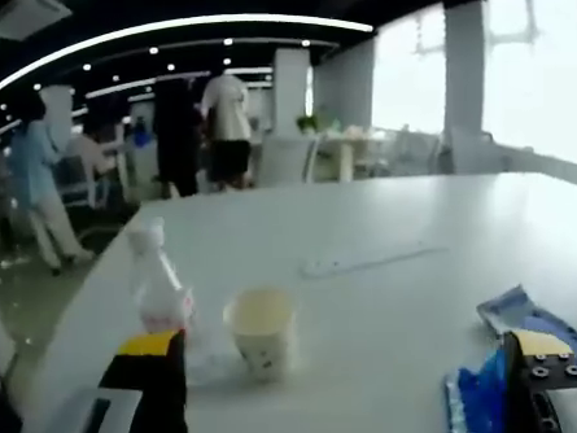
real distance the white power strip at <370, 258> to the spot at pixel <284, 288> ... 17 centimetres.
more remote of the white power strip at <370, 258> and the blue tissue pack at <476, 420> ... The white power strip.
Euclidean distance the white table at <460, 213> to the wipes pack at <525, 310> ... 47 centimetres.
